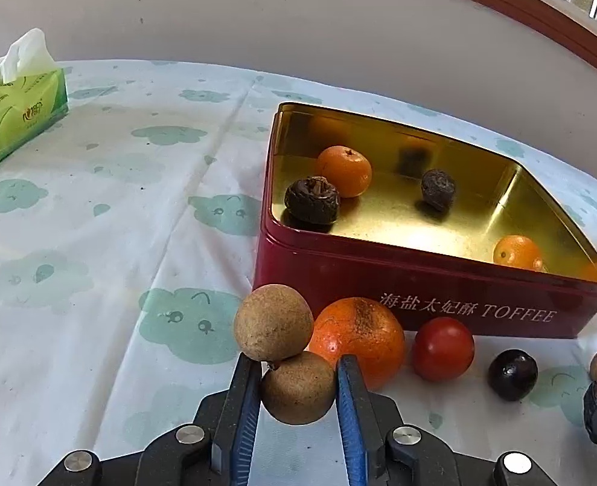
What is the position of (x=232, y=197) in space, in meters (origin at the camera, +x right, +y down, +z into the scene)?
(-0.046, -0.032, 0.257)

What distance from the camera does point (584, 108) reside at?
60.1 cm

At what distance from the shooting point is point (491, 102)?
2.088ft

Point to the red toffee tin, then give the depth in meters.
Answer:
[422, 291], 0.172 meters

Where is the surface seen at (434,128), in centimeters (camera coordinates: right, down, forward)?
(19.4, -16.6, 49.2)

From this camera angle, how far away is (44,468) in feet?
0.319

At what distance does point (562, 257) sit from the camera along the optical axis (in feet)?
0.812

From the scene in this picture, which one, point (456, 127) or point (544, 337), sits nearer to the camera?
point (544, 337)

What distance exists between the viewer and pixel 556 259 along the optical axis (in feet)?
0.834

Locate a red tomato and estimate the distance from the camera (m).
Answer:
(443, 349), 0.155 m

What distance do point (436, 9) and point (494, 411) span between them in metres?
0.660

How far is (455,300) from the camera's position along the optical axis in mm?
176

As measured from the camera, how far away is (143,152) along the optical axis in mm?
289

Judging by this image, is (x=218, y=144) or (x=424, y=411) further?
(x=218, y=144)

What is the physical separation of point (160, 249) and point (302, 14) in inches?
22.29

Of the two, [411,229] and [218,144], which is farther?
[218,144]

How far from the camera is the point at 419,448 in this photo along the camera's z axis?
72mm

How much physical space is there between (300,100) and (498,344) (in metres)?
0.386

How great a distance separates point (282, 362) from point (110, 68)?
56.1cm

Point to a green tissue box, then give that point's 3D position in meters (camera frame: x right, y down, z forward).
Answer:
(0, 116), at (-0.257, -0.116, 0.232)

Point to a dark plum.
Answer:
[512, 374]

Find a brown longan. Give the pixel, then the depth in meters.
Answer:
(298, 389), 0.106 meters
